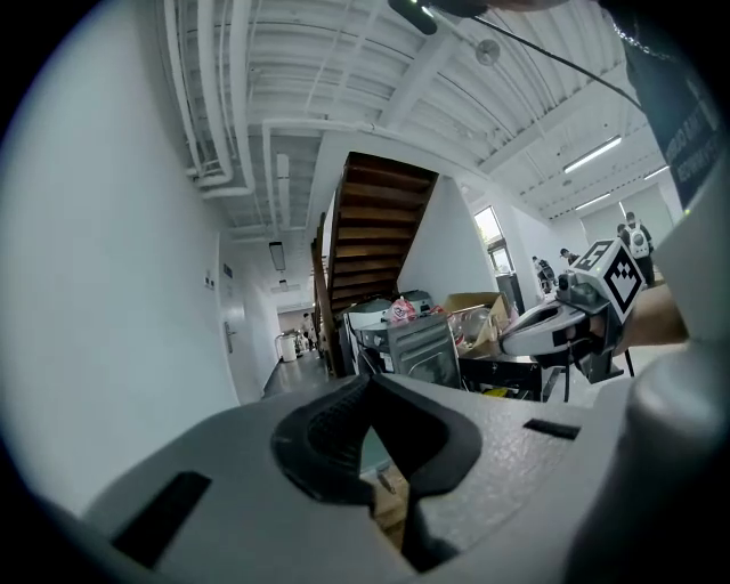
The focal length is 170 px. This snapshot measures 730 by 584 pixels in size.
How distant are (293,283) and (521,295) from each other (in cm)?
564.0

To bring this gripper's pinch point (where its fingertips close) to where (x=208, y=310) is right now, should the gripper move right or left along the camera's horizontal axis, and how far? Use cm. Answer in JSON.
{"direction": "left", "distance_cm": 141.0}

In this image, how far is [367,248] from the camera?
248.0cm

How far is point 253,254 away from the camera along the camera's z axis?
3129 millimetres

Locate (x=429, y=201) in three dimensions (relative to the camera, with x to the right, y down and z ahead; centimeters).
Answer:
(87.0, -126.6, 220.1)

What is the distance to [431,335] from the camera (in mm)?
1097

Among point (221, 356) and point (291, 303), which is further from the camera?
point (291, 303)

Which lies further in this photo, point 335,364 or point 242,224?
point 335,364

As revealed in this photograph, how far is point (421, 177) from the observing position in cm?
194.4

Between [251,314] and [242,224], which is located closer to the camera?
[242,224]

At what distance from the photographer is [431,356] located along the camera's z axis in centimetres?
106.6

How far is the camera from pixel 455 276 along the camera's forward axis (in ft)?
6.932

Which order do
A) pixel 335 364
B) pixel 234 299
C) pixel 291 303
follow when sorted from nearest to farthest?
pixel 234 299 → pixel 335 364 → pixel 291 303

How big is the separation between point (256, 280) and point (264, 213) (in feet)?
6.353

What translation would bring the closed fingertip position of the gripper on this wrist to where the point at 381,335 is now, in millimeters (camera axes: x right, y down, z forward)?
(76, 222, 918)

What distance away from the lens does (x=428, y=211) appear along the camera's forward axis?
2256 millimetres

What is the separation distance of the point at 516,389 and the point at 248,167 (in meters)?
2.332

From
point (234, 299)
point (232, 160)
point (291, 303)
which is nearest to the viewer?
point (232, 160)

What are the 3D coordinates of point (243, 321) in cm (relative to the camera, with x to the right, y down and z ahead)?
(-182.6, 44.6, 220.1)

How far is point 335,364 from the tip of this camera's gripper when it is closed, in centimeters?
287.2

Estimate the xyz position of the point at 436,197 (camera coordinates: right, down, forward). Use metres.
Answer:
(0.934, -1.271, 2.099)

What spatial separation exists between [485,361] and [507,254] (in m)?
2.107

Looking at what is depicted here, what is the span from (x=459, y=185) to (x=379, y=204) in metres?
1.056

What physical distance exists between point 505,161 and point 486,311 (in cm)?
208.0

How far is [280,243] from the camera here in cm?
251.6

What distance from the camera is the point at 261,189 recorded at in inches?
65.99

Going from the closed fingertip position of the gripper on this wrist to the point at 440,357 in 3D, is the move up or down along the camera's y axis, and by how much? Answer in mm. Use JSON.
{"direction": "down", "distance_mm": 409}
